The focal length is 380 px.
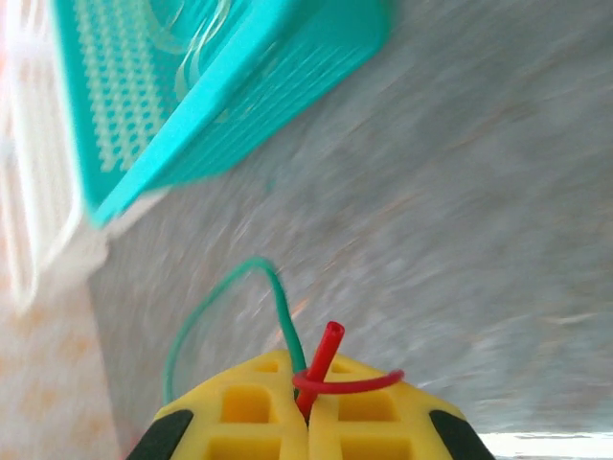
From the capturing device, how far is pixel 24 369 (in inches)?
24.71

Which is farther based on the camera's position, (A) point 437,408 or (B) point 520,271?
(B) point 520,271

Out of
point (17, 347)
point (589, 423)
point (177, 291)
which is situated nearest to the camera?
point (589, 423)

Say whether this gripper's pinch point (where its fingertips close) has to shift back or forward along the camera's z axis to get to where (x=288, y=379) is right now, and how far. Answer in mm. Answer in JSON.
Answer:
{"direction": "back", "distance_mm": 19}

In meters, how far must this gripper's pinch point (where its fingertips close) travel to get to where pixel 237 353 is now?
0.264

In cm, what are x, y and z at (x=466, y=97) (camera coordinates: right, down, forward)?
(7.4, -6.1, 17.6)

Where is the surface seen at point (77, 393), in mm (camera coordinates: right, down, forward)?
(-414, 296, 658)

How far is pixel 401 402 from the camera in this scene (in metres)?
0.066

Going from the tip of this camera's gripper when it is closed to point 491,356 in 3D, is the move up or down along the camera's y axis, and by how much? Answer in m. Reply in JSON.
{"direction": "down", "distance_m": 0.026}

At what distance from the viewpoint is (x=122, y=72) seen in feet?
1.026

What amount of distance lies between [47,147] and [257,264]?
1.308 ft

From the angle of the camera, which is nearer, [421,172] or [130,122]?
[421,172]

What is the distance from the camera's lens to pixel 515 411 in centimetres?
17.0

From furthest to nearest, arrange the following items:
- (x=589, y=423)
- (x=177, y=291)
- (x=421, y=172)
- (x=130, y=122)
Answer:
(x=177, y=291), (x=130, y=122), (x=421, y=172), (x=589, y=423)

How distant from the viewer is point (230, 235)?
0.331 meters

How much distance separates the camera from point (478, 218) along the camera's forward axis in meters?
0.176

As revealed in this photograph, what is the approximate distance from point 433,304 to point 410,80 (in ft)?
0.387

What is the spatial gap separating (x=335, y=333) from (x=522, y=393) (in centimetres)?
14.3

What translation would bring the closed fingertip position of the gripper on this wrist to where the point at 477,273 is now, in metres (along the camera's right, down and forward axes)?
(0.079, -0.013, 0.085)

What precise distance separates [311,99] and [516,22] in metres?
0.113

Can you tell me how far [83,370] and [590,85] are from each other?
812mm

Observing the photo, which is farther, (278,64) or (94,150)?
(94,150)

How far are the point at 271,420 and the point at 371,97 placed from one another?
189 mm

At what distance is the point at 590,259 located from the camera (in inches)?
5.75

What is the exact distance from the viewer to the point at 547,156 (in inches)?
6.07

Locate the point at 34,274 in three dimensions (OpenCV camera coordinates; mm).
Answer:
(-357, 62, 479)

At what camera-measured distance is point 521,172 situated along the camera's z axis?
0.161 meters
